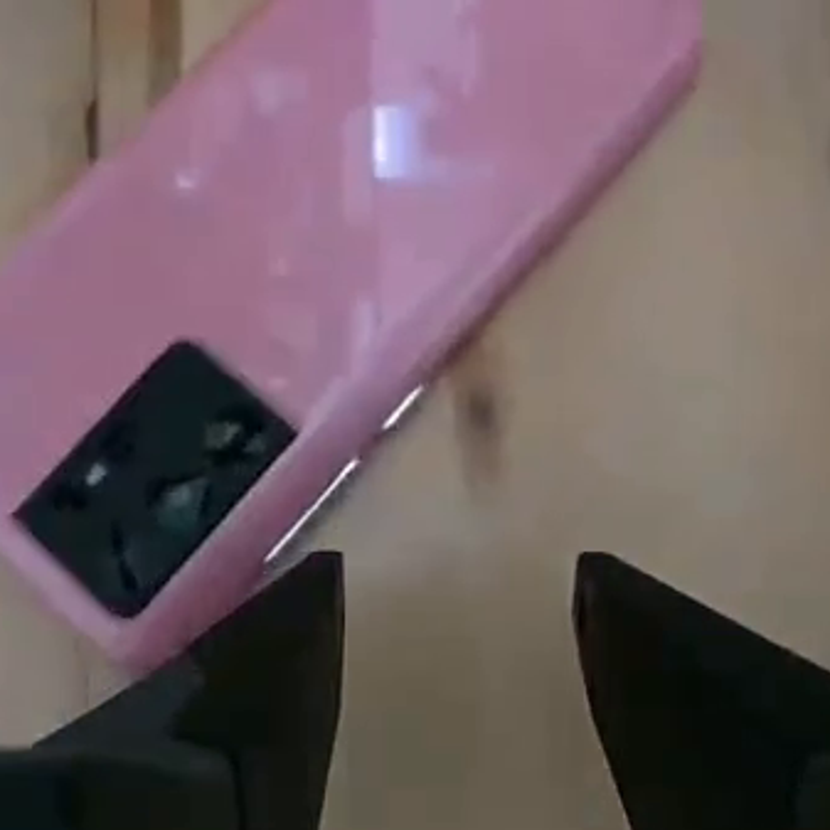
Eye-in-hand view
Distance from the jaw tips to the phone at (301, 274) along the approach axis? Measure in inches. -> 1.8
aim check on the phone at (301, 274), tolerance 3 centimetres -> No
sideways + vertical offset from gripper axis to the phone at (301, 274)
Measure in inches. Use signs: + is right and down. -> [-1.0, -1.4]
